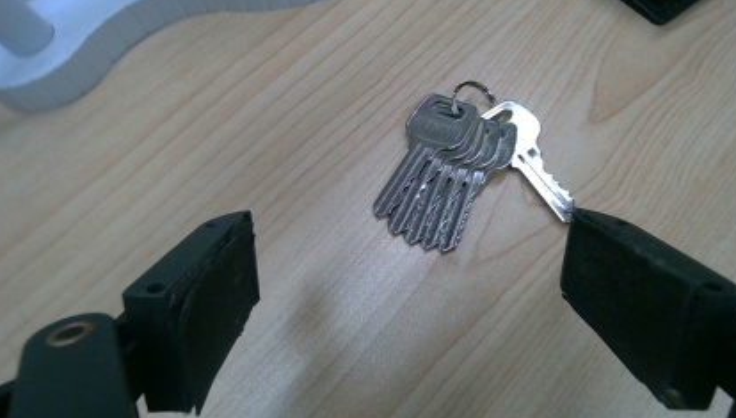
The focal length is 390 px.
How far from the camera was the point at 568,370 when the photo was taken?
0.111 meters

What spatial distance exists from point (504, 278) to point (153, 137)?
5.69 inches

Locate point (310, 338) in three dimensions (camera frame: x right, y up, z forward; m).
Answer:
(-0.018, -0.041, 0.121)

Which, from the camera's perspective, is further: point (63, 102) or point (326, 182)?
point (63, 102)

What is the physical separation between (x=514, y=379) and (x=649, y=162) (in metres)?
0.089

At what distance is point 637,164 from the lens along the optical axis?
133 mm

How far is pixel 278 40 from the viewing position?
171 mm

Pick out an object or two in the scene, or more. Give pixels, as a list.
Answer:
- ring (475,84)

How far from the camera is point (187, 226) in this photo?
0.460 feet

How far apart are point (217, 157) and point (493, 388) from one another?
125 millimetres

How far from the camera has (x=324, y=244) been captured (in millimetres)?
133

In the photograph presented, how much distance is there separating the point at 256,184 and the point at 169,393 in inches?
3.51

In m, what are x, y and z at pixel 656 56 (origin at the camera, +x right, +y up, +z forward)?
(0.114, 0.060, 0.150)

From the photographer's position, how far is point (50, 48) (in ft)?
0.535

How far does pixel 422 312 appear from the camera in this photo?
0.121 m

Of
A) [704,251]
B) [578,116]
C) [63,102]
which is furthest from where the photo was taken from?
[63,102]

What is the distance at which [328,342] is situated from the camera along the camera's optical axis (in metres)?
0.121

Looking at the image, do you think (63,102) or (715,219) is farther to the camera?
(63,102)
